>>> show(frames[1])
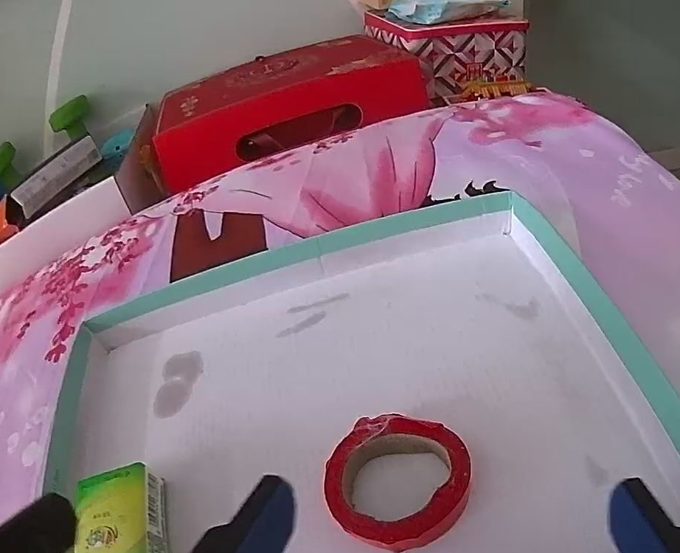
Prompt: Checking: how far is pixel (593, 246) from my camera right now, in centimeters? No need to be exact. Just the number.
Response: 25

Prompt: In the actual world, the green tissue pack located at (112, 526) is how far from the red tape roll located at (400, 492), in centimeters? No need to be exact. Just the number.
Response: 13

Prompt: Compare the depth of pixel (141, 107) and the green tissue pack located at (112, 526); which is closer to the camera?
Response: green tissue pack located at (112, 526)

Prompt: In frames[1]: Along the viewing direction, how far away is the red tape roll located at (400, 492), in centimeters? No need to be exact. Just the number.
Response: 17

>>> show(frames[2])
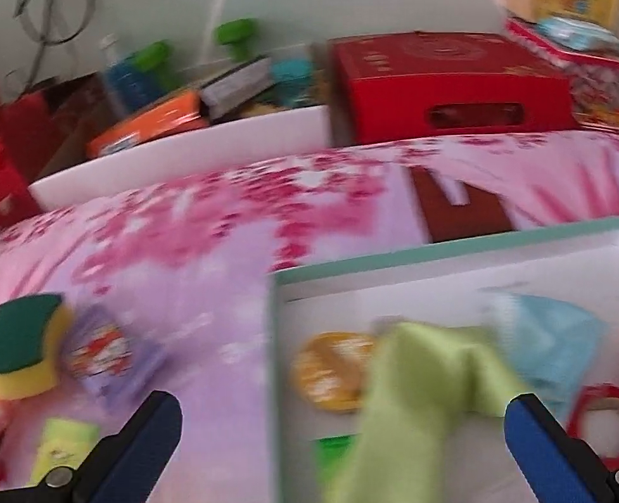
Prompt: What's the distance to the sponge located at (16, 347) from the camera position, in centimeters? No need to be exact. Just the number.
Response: 21

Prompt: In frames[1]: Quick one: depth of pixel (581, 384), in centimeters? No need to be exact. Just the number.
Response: 18

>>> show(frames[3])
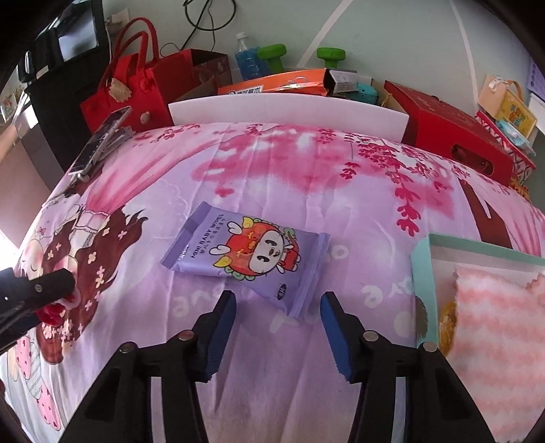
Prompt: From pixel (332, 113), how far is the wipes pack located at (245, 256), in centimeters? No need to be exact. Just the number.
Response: 26

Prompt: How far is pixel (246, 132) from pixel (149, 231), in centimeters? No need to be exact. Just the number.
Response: 18

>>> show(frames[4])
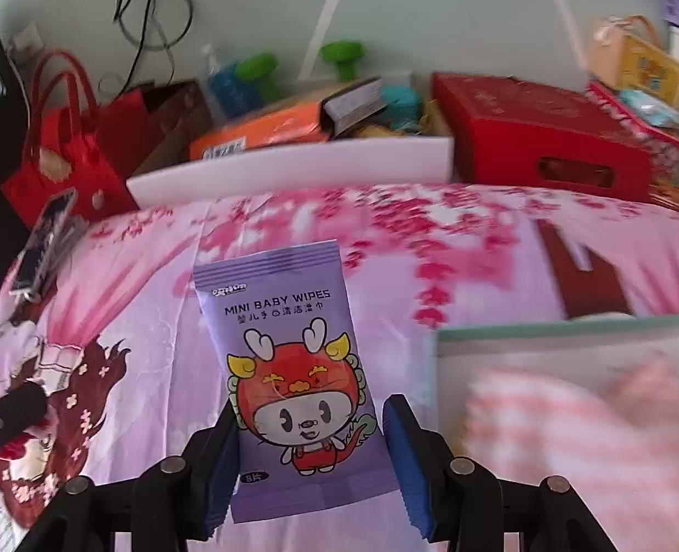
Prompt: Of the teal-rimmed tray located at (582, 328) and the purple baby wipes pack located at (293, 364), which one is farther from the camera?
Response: teal-rimmed tray

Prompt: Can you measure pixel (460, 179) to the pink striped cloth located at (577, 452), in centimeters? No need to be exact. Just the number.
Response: 39

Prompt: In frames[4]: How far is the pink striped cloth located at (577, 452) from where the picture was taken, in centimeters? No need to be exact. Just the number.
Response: 11

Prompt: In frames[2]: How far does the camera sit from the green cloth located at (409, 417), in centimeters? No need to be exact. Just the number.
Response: 16

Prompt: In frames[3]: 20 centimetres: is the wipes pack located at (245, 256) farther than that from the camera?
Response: No

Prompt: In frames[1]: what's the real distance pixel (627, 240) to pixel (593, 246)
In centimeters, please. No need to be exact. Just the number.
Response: 3

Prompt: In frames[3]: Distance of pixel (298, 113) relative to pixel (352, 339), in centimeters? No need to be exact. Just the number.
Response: 30

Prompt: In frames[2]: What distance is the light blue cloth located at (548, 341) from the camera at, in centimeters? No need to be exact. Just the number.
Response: 18

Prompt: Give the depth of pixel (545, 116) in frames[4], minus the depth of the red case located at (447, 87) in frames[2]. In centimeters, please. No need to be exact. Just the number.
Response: -7

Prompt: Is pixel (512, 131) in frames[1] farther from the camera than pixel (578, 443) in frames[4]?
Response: Yes

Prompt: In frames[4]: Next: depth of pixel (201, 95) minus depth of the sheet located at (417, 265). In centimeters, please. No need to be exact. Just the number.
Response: 31

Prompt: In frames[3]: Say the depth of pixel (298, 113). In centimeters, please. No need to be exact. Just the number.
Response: 27

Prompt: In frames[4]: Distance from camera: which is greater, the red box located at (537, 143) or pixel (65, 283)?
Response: red box located at (537, 143)

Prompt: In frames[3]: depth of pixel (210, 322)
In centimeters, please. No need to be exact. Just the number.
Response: 9

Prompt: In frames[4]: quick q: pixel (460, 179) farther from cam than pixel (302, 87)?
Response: No

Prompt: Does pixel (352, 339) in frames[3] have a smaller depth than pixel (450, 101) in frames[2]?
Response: Yes

